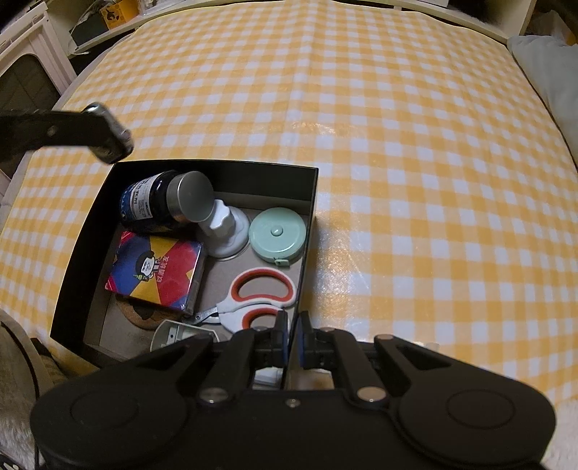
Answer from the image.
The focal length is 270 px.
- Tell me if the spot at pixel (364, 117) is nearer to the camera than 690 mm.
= yep
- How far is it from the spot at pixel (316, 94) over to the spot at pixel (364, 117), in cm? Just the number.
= 7.2
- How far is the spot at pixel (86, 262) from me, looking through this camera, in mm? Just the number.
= 189
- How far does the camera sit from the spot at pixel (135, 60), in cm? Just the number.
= 36.8
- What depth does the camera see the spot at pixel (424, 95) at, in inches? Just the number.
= 11.8
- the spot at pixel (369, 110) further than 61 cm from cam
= nope
